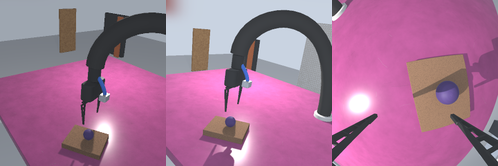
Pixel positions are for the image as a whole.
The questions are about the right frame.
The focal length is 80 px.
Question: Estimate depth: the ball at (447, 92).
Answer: Approx. 11.1cm

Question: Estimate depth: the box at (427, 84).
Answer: Approx. 14.8cm

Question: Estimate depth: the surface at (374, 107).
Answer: Approx. 17.1cm

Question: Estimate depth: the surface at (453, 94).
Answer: Approx. 10.9cm

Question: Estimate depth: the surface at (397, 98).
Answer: Approx. 17.0cm

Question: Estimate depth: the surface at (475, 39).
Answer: Approx. 16.5cm

